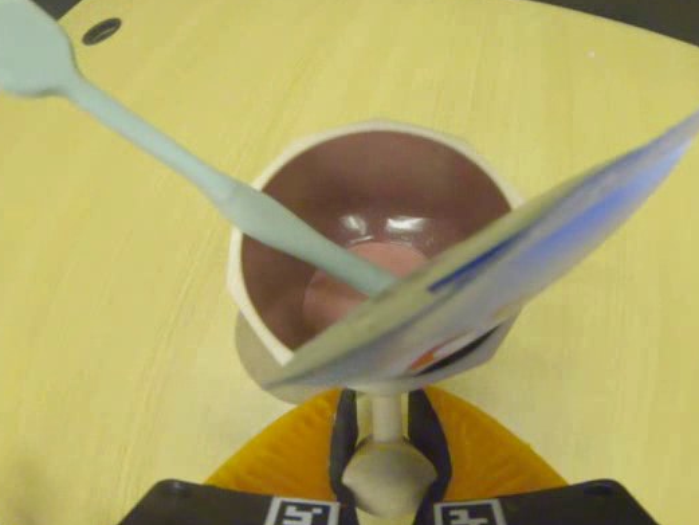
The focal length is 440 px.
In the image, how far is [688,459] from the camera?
171mm

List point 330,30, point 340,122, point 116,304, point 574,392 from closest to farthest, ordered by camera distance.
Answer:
point 574,392
point 116,304
point 340,122
point 330,30

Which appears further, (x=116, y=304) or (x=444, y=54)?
(x=444, y=54)

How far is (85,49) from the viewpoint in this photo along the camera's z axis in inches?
14.15

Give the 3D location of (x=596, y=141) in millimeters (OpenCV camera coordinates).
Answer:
(176, -93, 259)

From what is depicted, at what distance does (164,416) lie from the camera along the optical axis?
21.4 centimetres

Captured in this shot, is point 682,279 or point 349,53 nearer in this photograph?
point 682,279

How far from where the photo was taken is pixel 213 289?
24.0cm

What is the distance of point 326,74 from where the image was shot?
0.988ft

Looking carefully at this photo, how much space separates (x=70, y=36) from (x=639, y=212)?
62.2cm

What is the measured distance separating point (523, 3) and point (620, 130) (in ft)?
0.662

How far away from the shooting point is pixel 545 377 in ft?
0.676

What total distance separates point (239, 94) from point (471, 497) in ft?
1.051

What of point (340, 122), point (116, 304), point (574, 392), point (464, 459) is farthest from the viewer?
point (340, 122)

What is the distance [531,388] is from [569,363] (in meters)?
0.026

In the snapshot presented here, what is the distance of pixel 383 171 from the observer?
0.137m

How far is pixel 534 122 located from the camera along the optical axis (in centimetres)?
26.9

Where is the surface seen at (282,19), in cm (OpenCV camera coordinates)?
(-6.9, -25.1, 33.7)

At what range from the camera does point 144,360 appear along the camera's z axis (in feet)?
0.744

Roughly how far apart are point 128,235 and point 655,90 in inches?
17.18

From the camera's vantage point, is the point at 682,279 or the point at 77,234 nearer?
the point at 682,279

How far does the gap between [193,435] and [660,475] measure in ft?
0.864

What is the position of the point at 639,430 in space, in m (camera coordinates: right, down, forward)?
(0.156, 0.116, 0.185)
